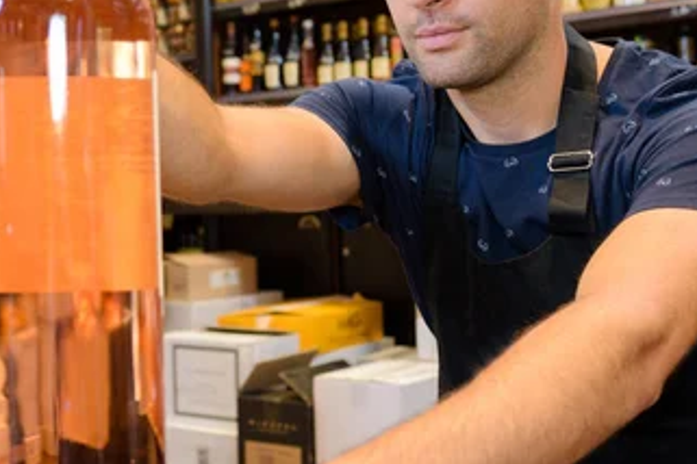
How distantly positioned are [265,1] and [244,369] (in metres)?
1.55

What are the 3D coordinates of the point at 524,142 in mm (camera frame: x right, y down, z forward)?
(237, -122, 1492)

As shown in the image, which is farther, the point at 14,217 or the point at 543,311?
the point at 543,311

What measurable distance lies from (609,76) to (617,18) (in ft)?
6.59

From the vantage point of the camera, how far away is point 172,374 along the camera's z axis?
128 inches

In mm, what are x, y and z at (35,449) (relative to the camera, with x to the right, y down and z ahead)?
(-160, 112, 547)

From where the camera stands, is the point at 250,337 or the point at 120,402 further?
the point at 250,337

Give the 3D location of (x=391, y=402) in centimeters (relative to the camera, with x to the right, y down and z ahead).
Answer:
(11, 42, 271)

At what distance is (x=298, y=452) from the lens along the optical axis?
2.86 m

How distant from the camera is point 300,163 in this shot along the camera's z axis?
1.50m

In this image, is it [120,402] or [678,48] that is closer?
[120,402]

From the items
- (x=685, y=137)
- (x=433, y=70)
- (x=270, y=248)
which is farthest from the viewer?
(x=270, y=248)

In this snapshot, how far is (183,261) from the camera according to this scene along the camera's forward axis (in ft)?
12.0

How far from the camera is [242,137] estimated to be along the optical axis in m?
1.40

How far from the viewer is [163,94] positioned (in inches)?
46.7

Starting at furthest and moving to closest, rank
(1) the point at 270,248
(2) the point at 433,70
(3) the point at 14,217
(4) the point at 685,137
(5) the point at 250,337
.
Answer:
(1) the point at 270,248
(5) the point at 250,337
(2) the point at 433,70
(4) the point at 685,137
(3) the point at 14,217

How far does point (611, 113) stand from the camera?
1.39 metres

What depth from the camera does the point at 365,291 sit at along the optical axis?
3912mm

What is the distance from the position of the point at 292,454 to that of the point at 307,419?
0.36ft

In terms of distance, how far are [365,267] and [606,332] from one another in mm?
3071

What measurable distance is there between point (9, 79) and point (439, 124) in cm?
107

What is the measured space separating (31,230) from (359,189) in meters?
1.12

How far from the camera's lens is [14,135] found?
1.77 ft
